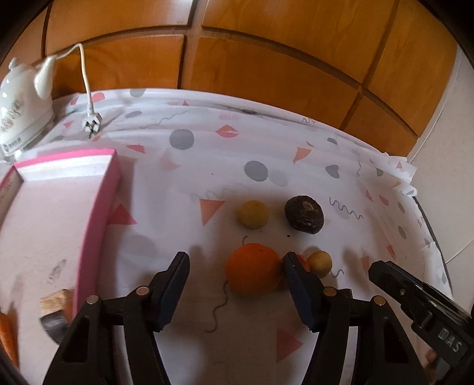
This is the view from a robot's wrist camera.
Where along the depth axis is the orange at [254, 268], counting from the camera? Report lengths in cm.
The depth is 11 cm.
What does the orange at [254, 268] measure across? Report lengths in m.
0.04 m
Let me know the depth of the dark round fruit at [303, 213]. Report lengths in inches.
It's about 7 in away.
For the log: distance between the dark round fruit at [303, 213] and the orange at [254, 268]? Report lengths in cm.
Straight line: 9 cm.
